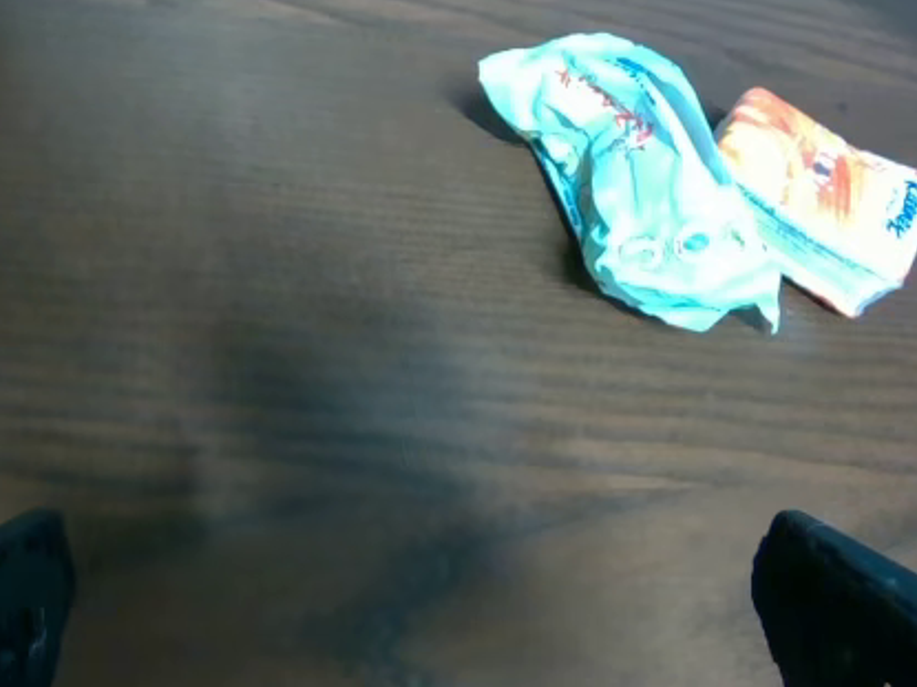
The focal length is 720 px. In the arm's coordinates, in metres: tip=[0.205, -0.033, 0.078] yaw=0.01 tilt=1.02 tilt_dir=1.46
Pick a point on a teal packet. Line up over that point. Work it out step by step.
Teal packet: at (593, 98)
Spot straight below the gripper: (331, 631)
Error right in the picture ≈ 0.070 m
Error up in the picture ≈ 0.151 m
Picture right, in the arm's axes = (cos(yaw), sin(yaw)) = (cos(0.01), sin(0.01)) = (1.000, 0.010)
Picture up, in the arm's axes = (-sin(yaw), cos(yaw)) = (-0.010, 1.000)
Move = error right * picture right + error up * picture up = 0.070 * (1.000, 0.010) + 0.151 * (-0.010, 1.000) = (0.068, 0.152) m
Target = tip + move = (0.205, -0.033) + (0.068, 0.152) = (0.273, 0.119) m
Length of the move = sqrt(0.068^2 + 0.152^2) = 0.167 m
Already lined up (within 0.02 m)? 0.167 >= 0.02, so no
